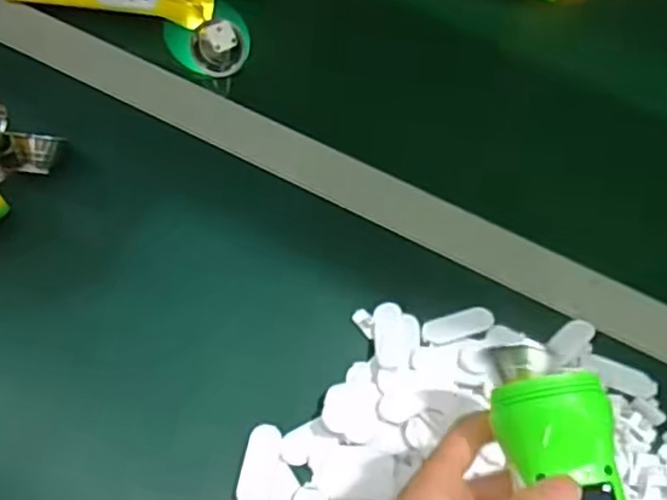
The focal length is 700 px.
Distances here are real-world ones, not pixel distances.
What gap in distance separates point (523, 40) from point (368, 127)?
51.5cm

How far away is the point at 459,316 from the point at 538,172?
583 mm

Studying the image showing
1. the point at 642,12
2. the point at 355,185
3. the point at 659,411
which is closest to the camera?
the point at 659,411

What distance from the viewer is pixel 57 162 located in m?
0.48

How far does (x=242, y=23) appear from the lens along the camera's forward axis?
590 mm

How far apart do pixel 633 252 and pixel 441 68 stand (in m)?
0.55

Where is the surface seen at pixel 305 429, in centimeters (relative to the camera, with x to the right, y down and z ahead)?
(-1.8, 11.0, 43.1)

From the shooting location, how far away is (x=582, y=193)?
98.7cm

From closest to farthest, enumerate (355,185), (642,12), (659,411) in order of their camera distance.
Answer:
(659,411), (355,185), (642,12)

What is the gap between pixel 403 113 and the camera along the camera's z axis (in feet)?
1.79

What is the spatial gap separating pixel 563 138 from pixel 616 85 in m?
0.09

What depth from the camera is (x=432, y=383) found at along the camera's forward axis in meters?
0.44

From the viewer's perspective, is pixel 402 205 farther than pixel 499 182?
No

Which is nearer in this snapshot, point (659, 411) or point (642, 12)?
point (659, 411)

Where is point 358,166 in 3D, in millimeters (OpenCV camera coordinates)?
(17, -60, 512)

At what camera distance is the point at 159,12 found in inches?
21.49

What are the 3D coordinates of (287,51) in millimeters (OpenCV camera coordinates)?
(-38, -159, 566)

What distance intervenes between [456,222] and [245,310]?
0.17 metres

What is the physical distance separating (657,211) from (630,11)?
25.8 cm

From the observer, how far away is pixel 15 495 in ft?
1.32

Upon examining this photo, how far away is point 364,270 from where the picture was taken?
510 millimetres

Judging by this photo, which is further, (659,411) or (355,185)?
(355,185)

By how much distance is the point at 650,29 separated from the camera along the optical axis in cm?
93.3
